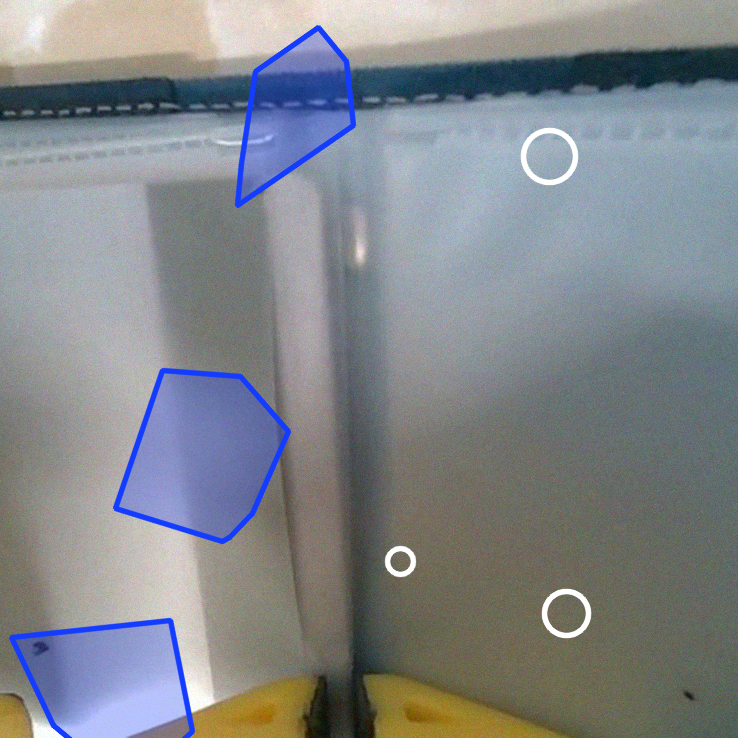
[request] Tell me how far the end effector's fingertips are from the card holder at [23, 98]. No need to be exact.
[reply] 8 cm
